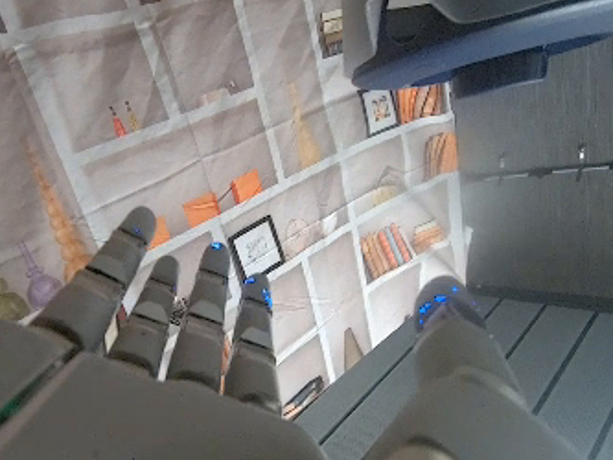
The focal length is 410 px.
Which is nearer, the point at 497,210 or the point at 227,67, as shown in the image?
the point at 227,67

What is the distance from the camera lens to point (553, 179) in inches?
74.30

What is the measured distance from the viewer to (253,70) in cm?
73.9

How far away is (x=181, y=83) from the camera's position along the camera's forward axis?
25.65 inches

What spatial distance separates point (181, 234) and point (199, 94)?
0.687ft

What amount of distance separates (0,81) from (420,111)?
85.7 cm

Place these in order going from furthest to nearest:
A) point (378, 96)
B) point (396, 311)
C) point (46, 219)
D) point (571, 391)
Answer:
1. point (571, 391)
2. point (396, 311)
3. point (378, 96)
4. point (46, 219)

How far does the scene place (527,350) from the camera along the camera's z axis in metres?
1.53

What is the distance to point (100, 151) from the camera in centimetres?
57.0

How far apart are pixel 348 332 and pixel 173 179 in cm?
51.1

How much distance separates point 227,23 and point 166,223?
1.047 ft

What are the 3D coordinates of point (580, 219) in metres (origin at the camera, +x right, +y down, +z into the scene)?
(1.034, -0.018, 1.843)

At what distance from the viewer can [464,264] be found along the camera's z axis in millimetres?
1235

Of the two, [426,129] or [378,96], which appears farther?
[426,129]

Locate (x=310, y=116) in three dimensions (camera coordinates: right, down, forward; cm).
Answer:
(-0.2, -19.6, 83.1)

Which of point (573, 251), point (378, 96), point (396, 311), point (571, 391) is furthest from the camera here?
point (573, 251)

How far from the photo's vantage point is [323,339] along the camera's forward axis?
0.89 m

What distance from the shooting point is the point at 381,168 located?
3.206ft

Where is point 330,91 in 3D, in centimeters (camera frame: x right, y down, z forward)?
(3.7, -24.6, 86.4)

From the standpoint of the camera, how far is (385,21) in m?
0.22

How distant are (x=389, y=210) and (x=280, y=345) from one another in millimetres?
393

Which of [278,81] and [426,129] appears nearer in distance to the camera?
[278,81]

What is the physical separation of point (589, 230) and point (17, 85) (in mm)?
1968
